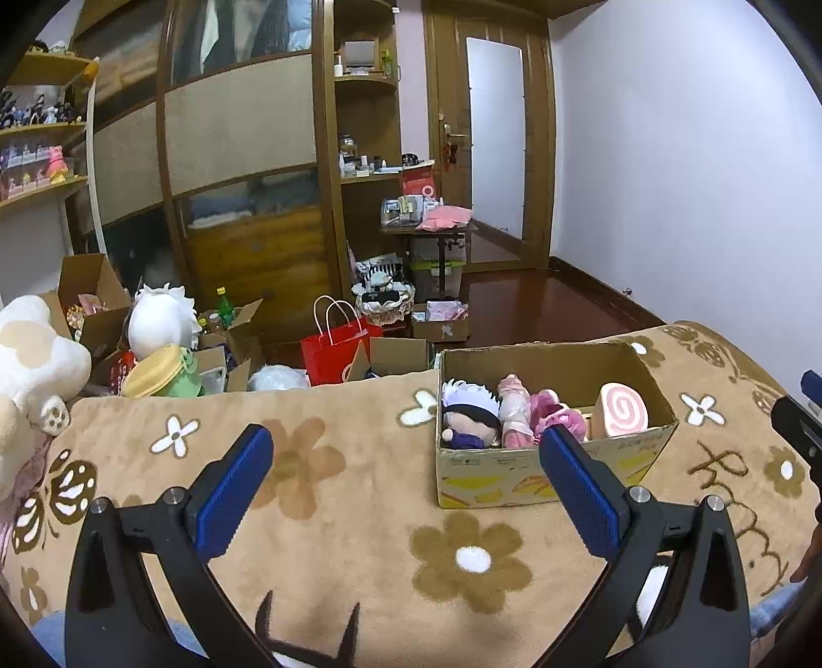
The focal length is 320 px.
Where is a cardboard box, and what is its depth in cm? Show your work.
Location: (432, 330)
Endpoints: (411, 318), (469, 334)
Size in the image = sqrt((469 - 411)**2 + (334 - 318)**2) = 60 px
Real size ~ 25.6 cm
Depth = focal length * real size / size in the image = 320 * 25.6 / 60 = 136.5 cm
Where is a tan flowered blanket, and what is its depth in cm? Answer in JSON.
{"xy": [343, 525], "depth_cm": 28.1}
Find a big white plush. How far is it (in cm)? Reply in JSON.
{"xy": [164, 316], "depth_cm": 67.3}
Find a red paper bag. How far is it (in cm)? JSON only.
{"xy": [329, 351], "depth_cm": 87.2}
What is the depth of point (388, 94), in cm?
115.3
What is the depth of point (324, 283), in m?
1.374
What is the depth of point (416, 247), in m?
1.559
